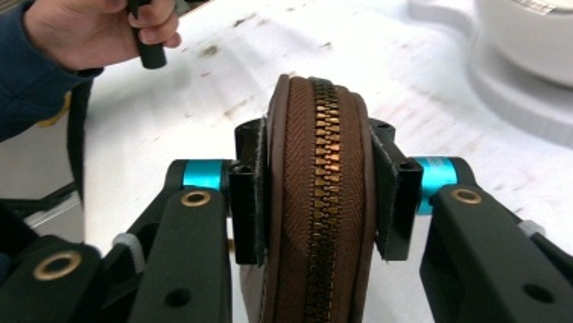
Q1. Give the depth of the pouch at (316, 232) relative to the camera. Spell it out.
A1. Three inches.

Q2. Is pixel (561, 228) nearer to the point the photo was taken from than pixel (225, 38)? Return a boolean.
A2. True

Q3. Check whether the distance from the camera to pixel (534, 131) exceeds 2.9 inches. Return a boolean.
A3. True

